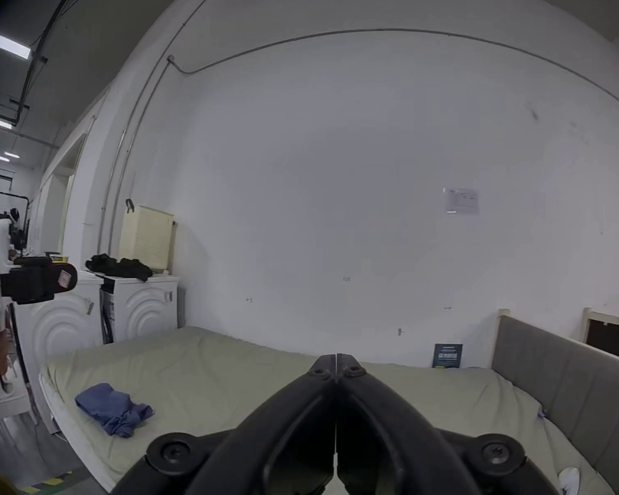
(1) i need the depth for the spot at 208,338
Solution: Roughly 1.34 metres from the viewpoint.
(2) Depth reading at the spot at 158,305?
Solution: That's 1.40 metres.
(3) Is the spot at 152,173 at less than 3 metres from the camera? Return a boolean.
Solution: True
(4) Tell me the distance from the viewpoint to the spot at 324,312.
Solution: About 1.37 metres.
